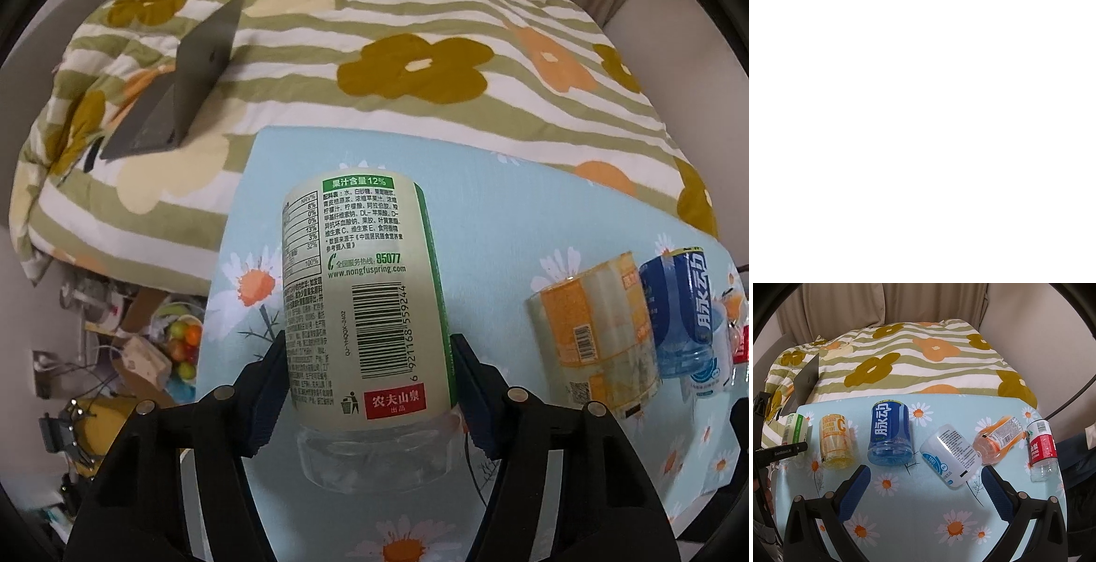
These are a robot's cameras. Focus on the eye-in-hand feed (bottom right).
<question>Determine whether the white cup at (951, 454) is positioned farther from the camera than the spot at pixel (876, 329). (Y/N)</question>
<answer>N</answer>
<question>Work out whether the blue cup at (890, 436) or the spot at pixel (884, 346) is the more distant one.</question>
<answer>Out of the blue cup at (890, 436) and the spot at pixel (884, 346), the one further from the camera is the spot at pixel (884, 346).</answer>
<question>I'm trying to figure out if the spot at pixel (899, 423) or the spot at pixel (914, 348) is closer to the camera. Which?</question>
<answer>In the depth comparison of the spot at pixel (899, 423) and the spot at pixel (914, 348), the closer one is the spot at pixel (899, 423).</answer>
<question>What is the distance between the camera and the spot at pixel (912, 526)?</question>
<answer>Looking through the camera, the spot at pixel (912, 526) is about 6.3 inches away.</answer>
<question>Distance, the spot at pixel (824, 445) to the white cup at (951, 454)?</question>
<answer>Going straight from the spot at pixel (824, 445) to the white cup at (951, 454) covers 7.2 inches.</answer>
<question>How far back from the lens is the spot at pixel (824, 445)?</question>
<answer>The camera is separated from the spot at pixel (824, 445) by 6.1 inches.</answer>
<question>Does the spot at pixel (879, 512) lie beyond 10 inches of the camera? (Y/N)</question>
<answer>N</answer>
